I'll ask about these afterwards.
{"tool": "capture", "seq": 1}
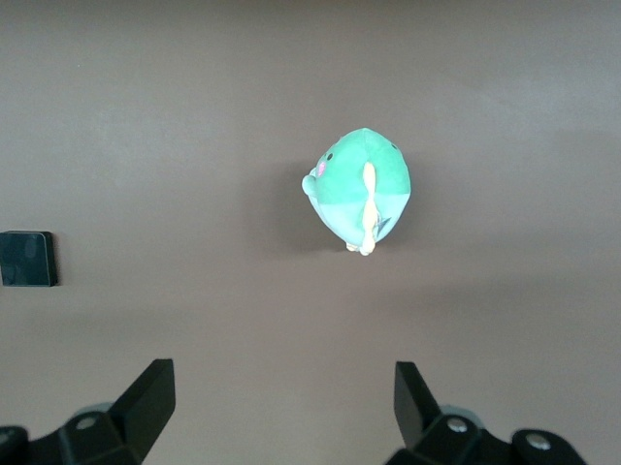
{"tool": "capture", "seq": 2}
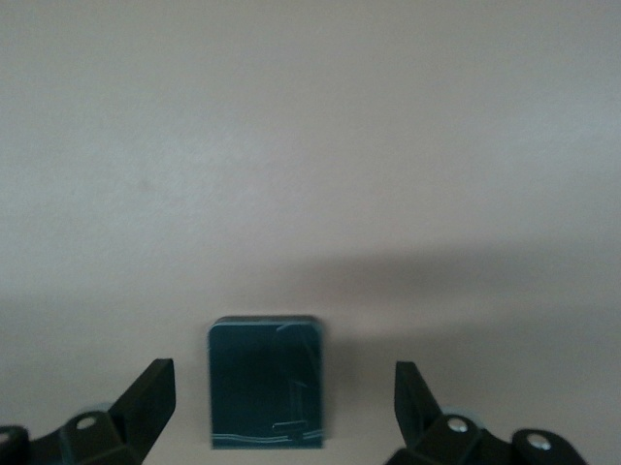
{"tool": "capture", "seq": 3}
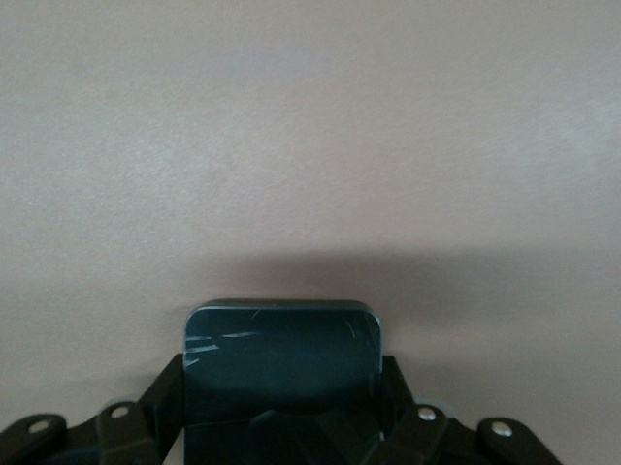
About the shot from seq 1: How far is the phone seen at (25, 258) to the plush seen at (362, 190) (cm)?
51.8 cm.

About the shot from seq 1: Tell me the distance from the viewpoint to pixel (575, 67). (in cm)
52.2 cm.

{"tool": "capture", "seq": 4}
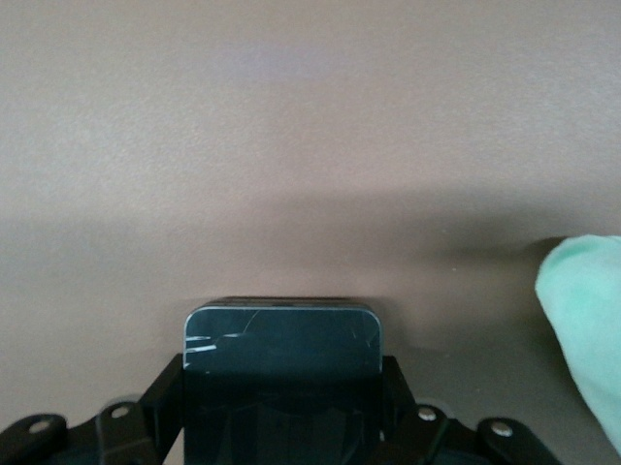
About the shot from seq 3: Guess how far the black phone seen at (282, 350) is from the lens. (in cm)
13.4 cm.

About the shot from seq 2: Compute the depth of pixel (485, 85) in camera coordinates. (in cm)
24.0 cm.

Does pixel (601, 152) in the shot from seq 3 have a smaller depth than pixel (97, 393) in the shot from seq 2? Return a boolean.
True

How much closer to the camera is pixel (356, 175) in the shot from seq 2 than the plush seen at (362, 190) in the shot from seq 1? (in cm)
13.2 cm.

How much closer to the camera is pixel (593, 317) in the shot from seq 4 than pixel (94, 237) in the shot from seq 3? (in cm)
4.1 cm.

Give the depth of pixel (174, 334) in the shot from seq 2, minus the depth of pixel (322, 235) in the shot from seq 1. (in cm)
-31.0 cm.

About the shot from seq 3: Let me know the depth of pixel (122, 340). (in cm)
15.4 cm.

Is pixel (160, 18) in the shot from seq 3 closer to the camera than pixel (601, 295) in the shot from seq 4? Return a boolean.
False

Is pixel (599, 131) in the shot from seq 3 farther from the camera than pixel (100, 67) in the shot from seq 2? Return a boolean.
False

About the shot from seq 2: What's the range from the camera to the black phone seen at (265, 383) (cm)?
23.2 cm.

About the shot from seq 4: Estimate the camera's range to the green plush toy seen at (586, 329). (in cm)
11.3 cm.

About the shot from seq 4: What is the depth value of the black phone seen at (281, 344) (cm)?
13.5 cm.

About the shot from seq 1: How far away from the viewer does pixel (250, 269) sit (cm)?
56.7 cm.

